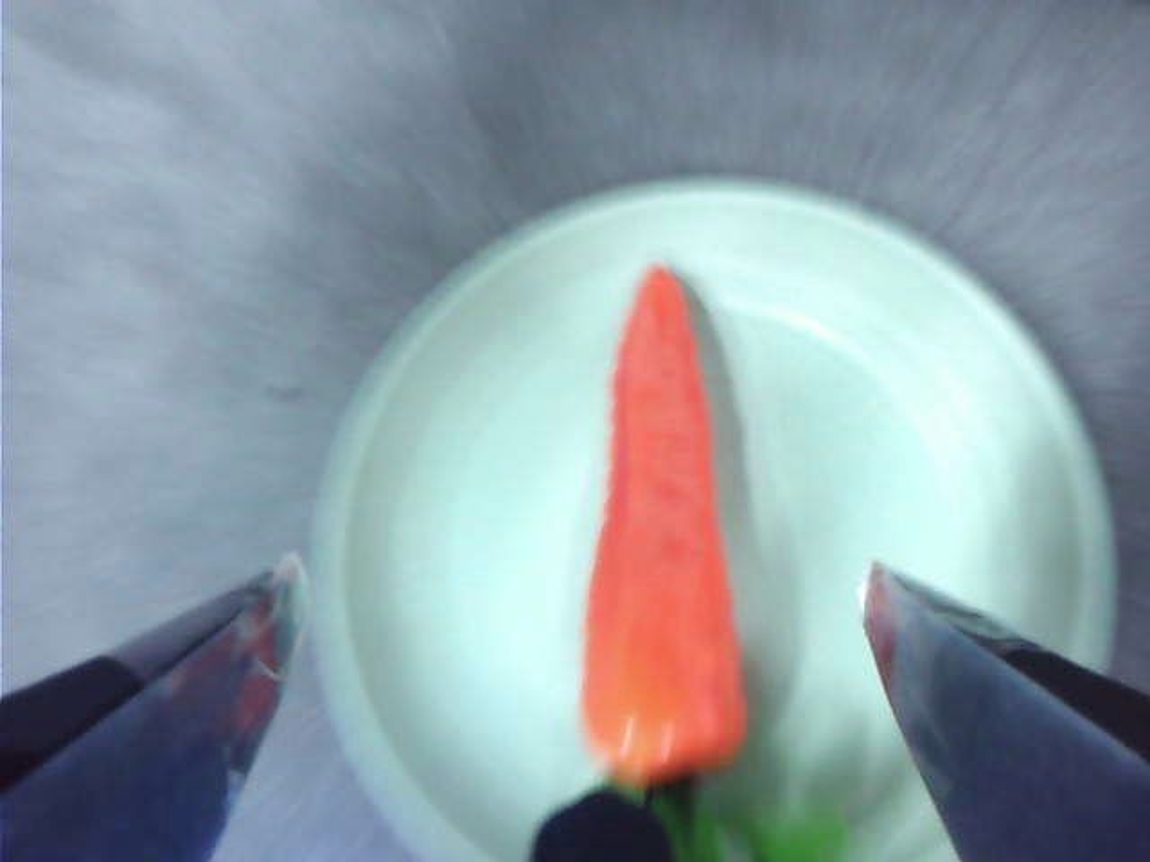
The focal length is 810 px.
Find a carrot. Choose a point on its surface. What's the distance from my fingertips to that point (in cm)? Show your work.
Where the fingertips would meet: at (588, 584), depth ≈ 13.4 cm
Carrot: at (665, 539), depth ≈ 19.7 cm
Forward = object depth - fingertip depth = 19.7 - 13.4 = 6.3 cm
Right of the fingertips ≈ 1.9 cm
Down from the fingertips ≈ 0.1 cm
Distance = √(forward² + right² + down²) = √(6.3² + 1.9² + 0.1²) = 6.6 cm
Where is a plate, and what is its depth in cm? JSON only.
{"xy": [466, 521], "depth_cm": 24.8}
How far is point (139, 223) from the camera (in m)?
0.318
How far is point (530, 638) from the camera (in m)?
0.232
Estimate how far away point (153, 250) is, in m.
0.313
